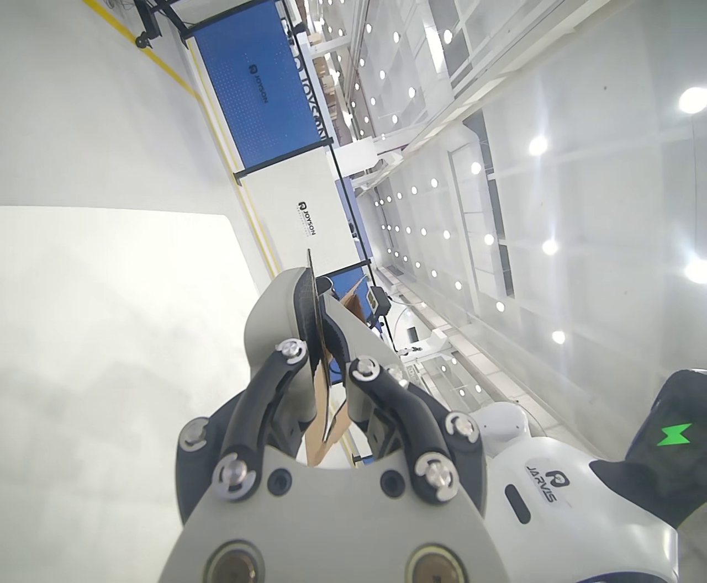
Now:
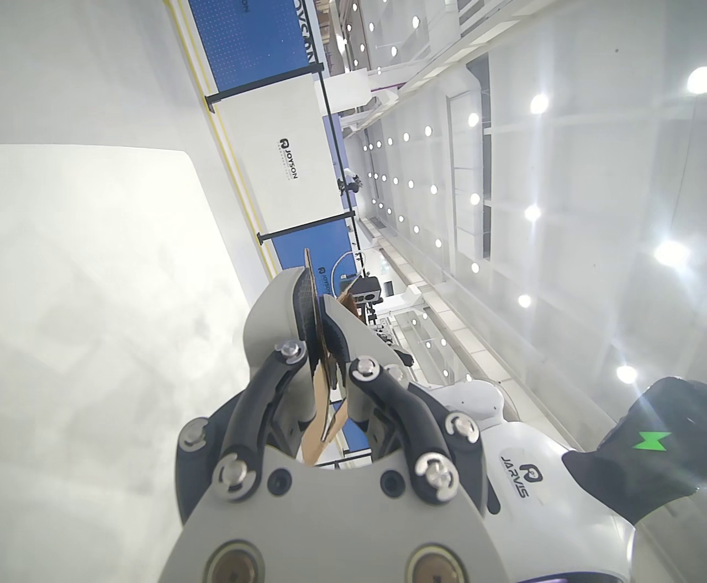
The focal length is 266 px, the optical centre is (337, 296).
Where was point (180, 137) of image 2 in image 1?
[214, 207]
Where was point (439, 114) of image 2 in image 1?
[443, 167]
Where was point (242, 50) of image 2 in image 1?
[264, 133]
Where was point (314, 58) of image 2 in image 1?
[324, 133]
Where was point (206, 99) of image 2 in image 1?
[234, 175]
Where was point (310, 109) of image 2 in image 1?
[324, 175]
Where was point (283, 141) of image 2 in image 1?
[301, 204]
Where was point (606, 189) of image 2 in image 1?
[619, 215]
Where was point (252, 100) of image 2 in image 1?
[274, 172]
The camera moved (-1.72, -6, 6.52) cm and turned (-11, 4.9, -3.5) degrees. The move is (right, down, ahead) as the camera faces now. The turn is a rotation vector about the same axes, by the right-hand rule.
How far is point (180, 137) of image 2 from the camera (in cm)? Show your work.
In image 1: (214, 207)
Lens distortion: small
With the camera's turn undone = (214, 207) rotated by (11, -4.9, 3.5) degrees = (180, 130)
Disparity in y = 130 - 137 = -7 px, too small to triangulate
Depth by eye: about 191.3 cm
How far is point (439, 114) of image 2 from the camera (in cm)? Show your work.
In image 1: (443, 167)
Lens distortion: small
With the camera's turn undone = (443, 167) rotated by (11, -4.9, 3.5) degrees = (438, 109)
Disparity in y = 109 - 114 = -5 px, too small to triangulate
Depth by eye: about 523.5 cm
